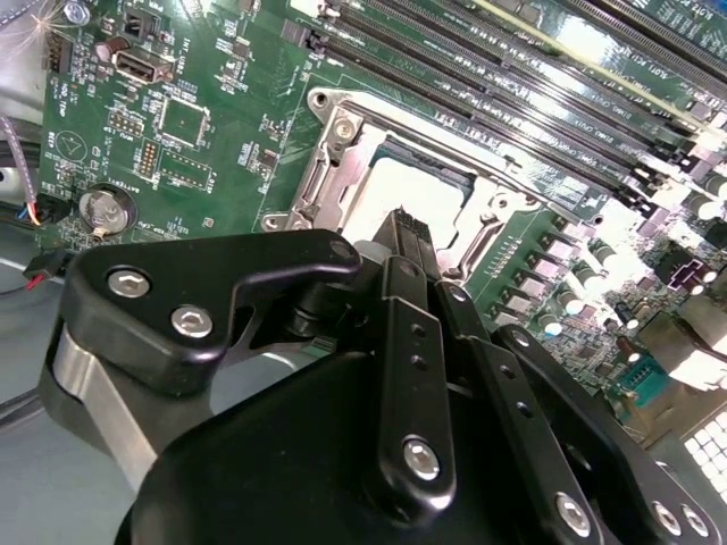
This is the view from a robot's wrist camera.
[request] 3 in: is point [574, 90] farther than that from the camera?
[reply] Yes.
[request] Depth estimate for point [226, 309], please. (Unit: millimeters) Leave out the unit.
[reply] 79
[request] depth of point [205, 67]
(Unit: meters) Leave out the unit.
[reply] 0.163
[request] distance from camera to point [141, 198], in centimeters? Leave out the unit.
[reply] 19.0
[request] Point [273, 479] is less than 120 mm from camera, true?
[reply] Yes.
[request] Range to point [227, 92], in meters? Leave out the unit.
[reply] 0.167
